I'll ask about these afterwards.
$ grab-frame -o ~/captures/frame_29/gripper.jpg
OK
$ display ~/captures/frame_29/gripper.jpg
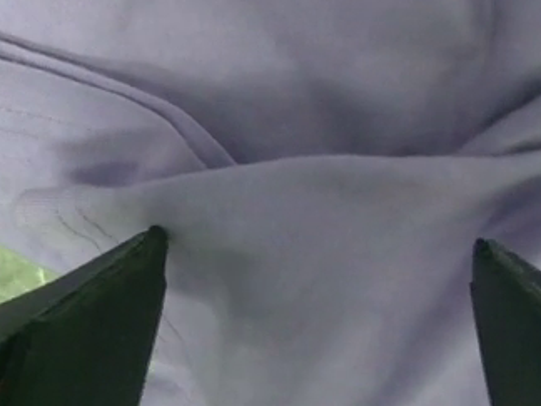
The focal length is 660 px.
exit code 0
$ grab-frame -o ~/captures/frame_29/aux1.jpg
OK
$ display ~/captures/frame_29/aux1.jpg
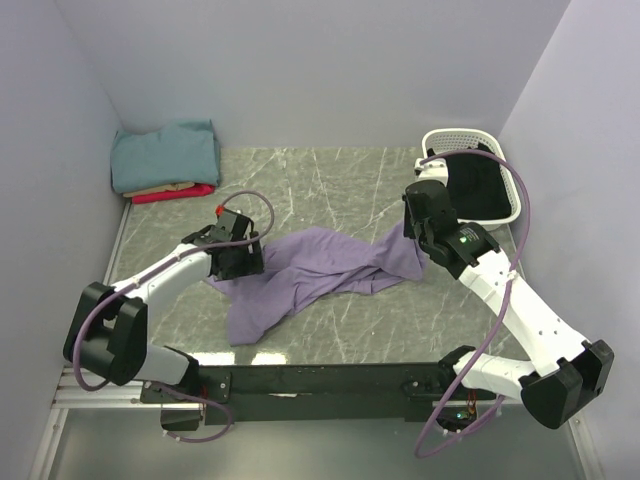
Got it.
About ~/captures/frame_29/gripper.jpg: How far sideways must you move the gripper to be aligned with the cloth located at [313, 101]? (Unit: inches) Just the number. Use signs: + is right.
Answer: -0.1
